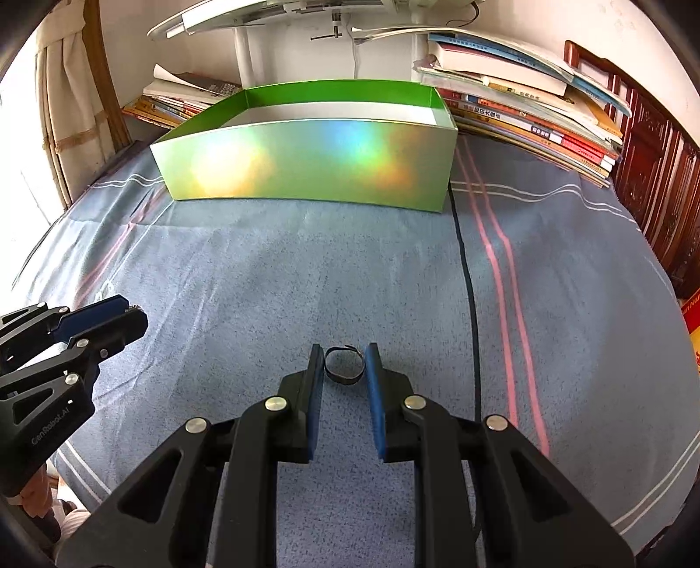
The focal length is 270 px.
### Find the distance between the spot at (198, 403) and the camera.
approximately 0.118m

### Let me check the distance from the spot at (130, 211) to the spot at (193, 187).
approximately 0.124m

### Say the depth of the spot at (193, 187).
approximately 0.225m

### how far is it the spot at (551, 262) to the spot at (436, 166)
approximately 0.115m

### Tell me whether the spot at (551, 262) is closer to the camera than the spot at (516, 191). Return a boolean.
true

### Straight-line distance, the spot at (198, 403) to the spot at (516, 191)?
approximately 0.315m

